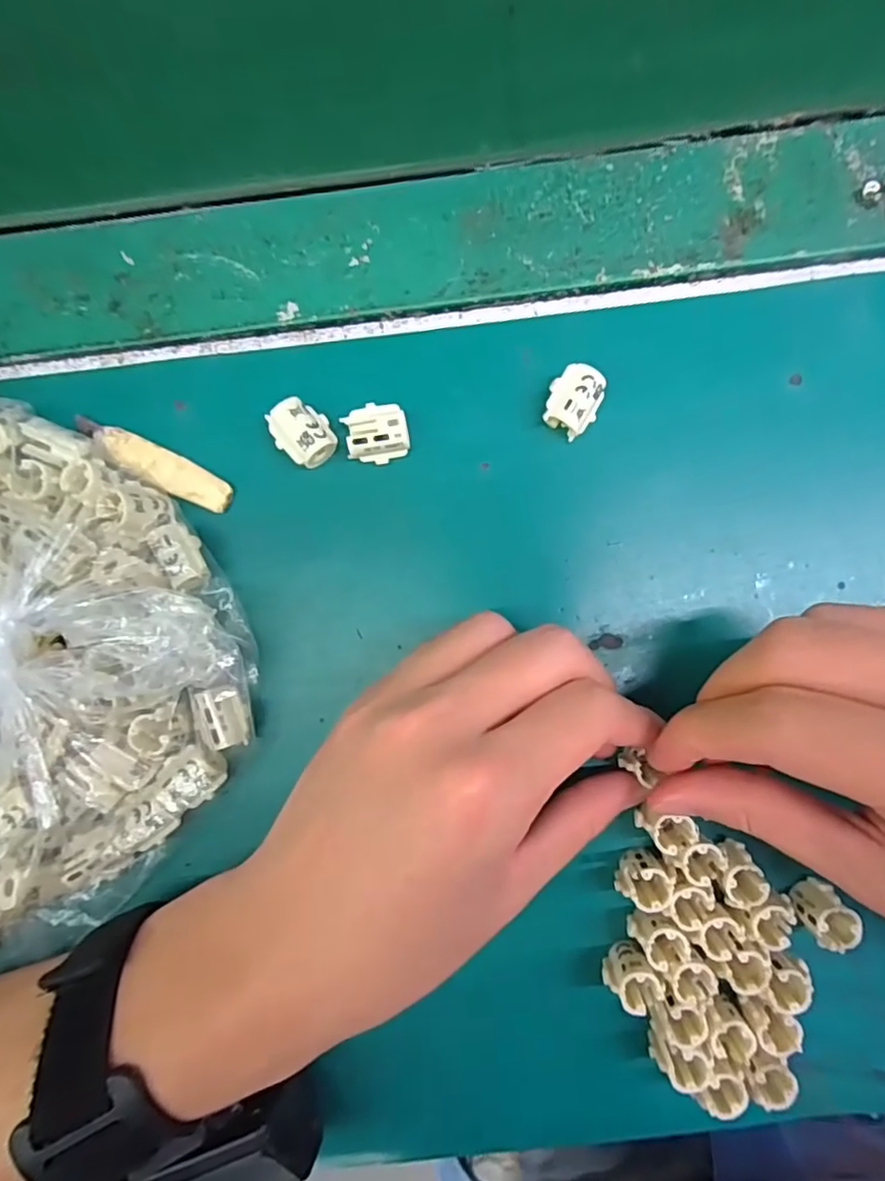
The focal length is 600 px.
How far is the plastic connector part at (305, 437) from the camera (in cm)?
21.7
